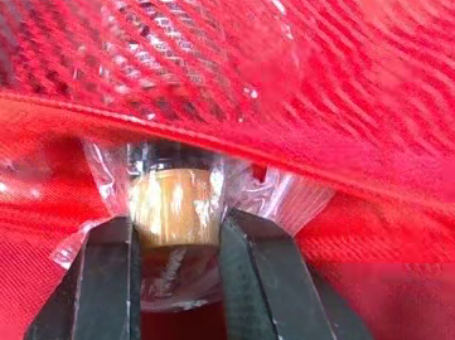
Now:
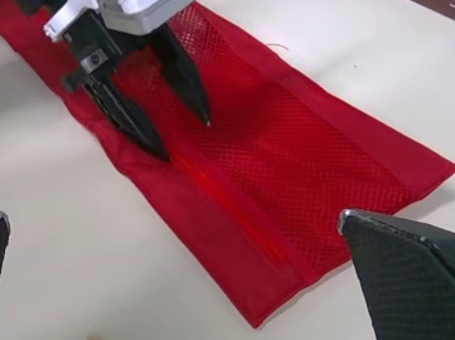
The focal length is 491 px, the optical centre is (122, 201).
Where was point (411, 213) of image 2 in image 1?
out of view
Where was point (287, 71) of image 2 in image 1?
out of view
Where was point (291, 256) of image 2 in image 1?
out of view
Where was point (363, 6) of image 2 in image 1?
out of view
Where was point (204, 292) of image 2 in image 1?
out of view
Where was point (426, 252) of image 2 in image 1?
on the gripper
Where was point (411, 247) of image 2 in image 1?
on the gripper
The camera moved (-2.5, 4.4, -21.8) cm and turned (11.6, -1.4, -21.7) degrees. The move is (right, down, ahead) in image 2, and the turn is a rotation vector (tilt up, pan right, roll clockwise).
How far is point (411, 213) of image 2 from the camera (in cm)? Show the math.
Same point in image 1: out of view, so can't triangulate
Depth: about 30.7 cm
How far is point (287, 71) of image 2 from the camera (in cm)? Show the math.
Same point in image 1: out of view, so can't triangulate
Depth: about 38.6 cm
